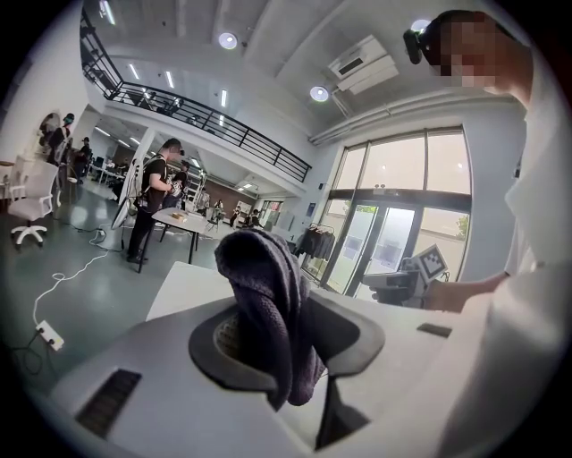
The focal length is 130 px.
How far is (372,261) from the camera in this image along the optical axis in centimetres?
245.7

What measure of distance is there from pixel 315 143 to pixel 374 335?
5.680 m

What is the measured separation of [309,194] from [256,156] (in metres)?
2.098

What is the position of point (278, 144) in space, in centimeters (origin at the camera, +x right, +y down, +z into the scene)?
(-17.3, -273.5, 407.8)

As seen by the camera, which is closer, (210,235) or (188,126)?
(188,126)

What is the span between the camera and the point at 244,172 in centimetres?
438.9

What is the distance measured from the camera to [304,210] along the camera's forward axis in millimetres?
4465

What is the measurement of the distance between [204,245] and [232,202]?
3085 mm

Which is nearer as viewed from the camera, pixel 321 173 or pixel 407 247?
pixel 407 247

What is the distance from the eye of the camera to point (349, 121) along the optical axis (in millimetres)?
3164

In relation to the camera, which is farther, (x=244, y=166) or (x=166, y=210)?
(x=244, y=166)

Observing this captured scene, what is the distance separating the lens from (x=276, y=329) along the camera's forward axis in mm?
66

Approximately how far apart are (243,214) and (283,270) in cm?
586.2

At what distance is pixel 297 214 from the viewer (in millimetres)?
4708

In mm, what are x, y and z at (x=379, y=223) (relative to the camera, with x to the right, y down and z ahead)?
(2089, -71, 2576)

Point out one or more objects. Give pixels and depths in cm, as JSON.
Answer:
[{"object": "nubby cloth", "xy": [268, 295], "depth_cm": 7.0}]

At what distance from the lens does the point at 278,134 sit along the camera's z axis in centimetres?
401.7

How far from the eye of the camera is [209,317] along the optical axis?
0.205 feet
